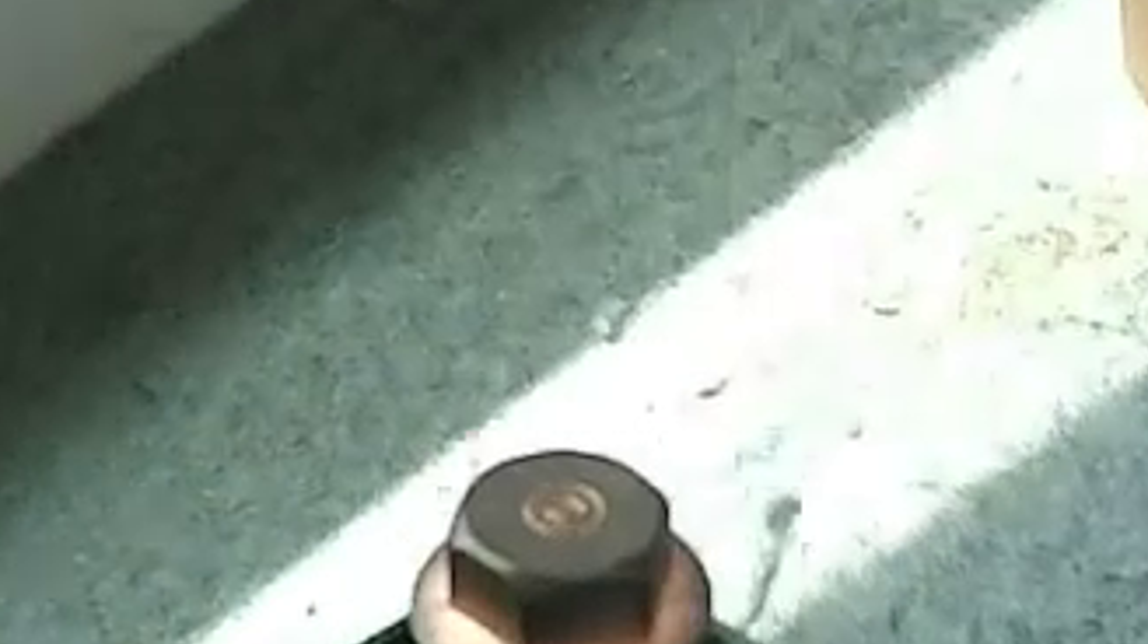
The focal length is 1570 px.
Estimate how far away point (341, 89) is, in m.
0.45
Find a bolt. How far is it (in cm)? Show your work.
Position in the image: (558, 551)
Edge pixels: (449, 556), (670, 556)
Apparent size = 670 − 449 = 221 px
Physical size ≈ 1.6 cm
Depth = focal length × physical size / apparent size = 1570 × 1.6 / 221 = 11.4 cm
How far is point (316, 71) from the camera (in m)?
0.45
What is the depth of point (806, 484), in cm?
34.1
